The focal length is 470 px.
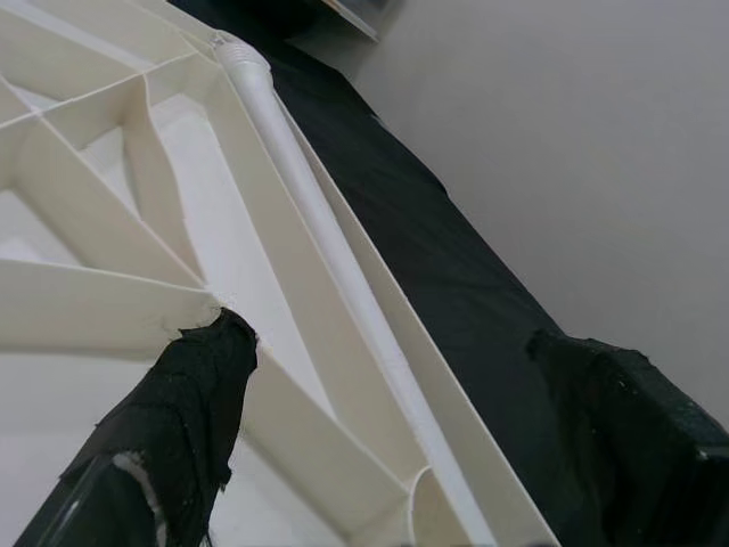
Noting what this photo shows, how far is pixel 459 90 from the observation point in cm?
73.4

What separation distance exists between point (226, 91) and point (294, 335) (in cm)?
18.4

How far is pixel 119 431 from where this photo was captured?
6.1 cm

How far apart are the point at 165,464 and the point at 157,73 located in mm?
255

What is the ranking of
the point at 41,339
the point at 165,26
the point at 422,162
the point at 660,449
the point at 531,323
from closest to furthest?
the point at 660,449 → the point at 41,339 → the point at 165,26 → the point at 531,323 → the point at 422,162

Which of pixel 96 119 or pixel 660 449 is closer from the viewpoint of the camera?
pixel 660 449

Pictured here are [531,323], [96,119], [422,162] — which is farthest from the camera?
[422,162]

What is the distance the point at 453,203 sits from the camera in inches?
28.30

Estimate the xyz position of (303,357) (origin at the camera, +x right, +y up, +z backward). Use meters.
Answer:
(-0.030, -0.036, -0.200)

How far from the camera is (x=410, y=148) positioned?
2.501 feet

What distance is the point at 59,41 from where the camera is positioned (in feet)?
0.714

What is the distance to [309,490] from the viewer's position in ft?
0.501

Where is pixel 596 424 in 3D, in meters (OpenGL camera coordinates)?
(0.038, -0.026, -0.080)

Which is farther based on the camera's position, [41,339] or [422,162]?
[422,162]

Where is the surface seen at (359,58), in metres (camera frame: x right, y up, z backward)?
(-0.023, 0.372, -0.800)

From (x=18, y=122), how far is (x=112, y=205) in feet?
0.129

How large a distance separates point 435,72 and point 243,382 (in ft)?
2.475

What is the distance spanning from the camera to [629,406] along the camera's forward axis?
7.3 cm

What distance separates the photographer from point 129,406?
0.065 m

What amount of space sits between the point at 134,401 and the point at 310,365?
13.4 centimetres

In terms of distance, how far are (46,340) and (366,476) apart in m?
0.107

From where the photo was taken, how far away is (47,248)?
16.4 cm

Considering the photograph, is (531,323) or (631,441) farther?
(531,323)
